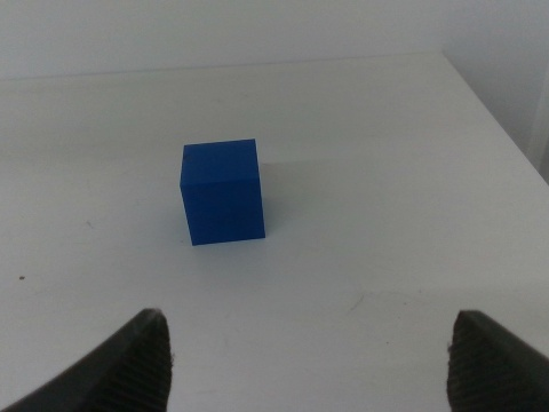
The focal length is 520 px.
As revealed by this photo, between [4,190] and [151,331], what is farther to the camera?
[4,190]

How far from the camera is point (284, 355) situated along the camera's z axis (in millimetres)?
277

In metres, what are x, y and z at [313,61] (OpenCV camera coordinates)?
(0.047, -0.174, 0.622)

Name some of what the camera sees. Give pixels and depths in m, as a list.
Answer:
- blue cube (222, 191): 0.329 m

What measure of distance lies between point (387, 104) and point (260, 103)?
0.128 m

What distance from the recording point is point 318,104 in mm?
522

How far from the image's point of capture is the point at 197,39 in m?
0.606

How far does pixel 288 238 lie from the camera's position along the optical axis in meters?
0.356

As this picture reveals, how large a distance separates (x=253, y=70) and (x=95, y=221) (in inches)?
11.90

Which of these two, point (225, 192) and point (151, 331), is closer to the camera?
point (151, 331)

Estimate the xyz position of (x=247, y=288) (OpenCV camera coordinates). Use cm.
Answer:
(-1.7, 5.1, 31.9)

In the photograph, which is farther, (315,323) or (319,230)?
(319,230)

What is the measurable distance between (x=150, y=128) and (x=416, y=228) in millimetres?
275

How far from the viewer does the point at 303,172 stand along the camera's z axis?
1.386ft

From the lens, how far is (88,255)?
352 millimetres

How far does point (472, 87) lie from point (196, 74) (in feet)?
1.124

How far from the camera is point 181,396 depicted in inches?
10.25

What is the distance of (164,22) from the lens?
59.5 centimetres
